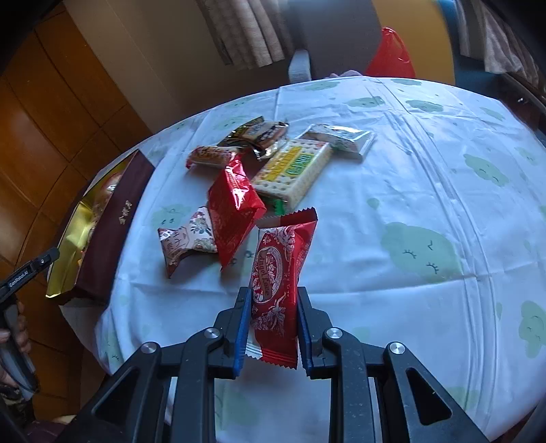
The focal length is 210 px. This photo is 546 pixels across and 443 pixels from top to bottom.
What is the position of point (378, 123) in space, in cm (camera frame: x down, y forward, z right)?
(-14.7, 21.6, 13.8)

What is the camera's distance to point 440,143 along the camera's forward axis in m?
0.170

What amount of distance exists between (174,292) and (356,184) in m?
0.195

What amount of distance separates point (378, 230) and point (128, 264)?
273 millimetres

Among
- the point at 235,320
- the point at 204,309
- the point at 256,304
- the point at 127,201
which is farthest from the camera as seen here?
the point at 127,201

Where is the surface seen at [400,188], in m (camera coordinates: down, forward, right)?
(-0.044, 0.160, 0.116)

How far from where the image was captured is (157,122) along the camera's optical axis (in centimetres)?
142.9

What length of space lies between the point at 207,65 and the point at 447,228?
1527 mm

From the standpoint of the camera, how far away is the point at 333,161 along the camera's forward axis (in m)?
0.203

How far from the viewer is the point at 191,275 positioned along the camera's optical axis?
0.588ft

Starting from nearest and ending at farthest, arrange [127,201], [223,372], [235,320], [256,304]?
[223,372] → [235,320] → [256,304] → [127,201]

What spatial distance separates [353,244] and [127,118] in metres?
1.972

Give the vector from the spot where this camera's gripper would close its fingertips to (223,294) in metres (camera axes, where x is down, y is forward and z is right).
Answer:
(0.008, 0.030, -0.040)

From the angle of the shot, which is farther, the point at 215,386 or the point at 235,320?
the point at 215,386

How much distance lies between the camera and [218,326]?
8.4 cm

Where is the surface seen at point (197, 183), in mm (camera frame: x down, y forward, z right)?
(-73, 263, -100)

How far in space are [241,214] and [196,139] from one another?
27.7cm

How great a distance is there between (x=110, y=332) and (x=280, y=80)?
1.428 m

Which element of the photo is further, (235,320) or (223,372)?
(235,320)

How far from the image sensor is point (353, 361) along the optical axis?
6.0 cm

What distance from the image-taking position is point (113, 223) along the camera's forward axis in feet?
0.753

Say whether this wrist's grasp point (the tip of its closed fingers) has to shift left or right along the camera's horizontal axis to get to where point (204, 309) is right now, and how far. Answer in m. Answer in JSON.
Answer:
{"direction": "left", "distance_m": 0.056}

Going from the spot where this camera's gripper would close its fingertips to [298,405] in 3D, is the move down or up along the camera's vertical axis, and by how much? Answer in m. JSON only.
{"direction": "down", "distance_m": 0.068}

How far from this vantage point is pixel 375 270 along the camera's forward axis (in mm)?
132

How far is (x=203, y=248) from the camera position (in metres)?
0.172

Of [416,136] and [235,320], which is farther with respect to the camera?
[416,136]

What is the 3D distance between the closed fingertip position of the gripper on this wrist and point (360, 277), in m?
0.060
